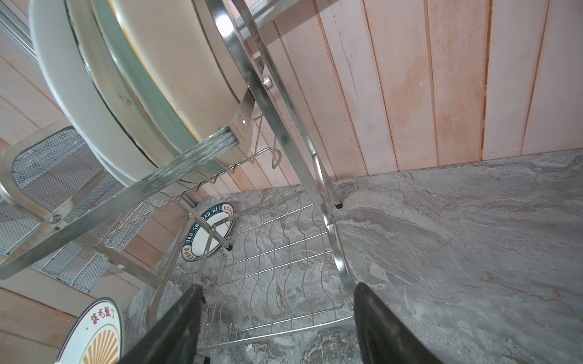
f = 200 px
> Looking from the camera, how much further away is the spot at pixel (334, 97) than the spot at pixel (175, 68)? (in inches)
11.5 inches
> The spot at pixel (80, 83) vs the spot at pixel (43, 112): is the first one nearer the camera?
yes
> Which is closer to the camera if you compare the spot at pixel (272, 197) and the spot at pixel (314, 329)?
the spot at pixel (314, 329)
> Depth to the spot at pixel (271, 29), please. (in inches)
15.0 inches
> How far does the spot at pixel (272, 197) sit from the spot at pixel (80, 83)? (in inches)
20.7 inches
